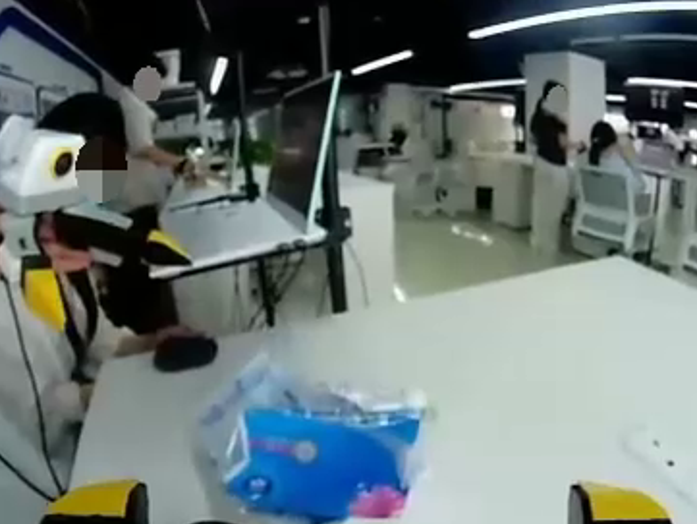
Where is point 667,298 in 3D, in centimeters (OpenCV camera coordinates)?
(67.1, 5.7, 66.8)

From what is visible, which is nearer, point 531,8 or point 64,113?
point 64,113

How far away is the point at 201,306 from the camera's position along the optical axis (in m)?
1.850

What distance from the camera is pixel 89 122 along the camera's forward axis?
1.918 feet

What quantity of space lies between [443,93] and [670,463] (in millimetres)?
5463

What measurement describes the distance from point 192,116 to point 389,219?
11.311ft

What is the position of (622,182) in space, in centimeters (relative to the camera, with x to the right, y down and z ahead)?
(177.8, -56.5, 220.4)

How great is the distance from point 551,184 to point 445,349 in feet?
10.403

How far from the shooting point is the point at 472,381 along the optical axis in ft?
1.571

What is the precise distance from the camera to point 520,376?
1.574 feet

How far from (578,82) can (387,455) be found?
5704mm

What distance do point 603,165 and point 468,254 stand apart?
138.7cm

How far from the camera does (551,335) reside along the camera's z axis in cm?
57.2

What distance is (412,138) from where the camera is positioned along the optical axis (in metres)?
5.211

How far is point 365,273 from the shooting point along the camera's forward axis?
2.181 metres

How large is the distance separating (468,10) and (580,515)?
5.289 m

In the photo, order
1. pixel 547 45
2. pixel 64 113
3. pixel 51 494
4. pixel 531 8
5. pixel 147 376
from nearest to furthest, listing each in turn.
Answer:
pixel 51 494, pixel 147 376, pixel 64 113, pixel 531 8, pixel 547 45

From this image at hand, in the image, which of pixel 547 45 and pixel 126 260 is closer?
pixel 126 260

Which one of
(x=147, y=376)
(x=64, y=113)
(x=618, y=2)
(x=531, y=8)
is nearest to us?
(x=147, y=376)

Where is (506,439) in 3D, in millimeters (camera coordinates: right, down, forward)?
(166, 181, 373)

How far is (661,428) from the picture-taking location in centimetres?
34.1

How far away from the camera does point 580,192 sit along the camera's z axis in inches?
100.05

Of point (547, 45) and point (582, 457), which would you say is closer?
point (582, 457)
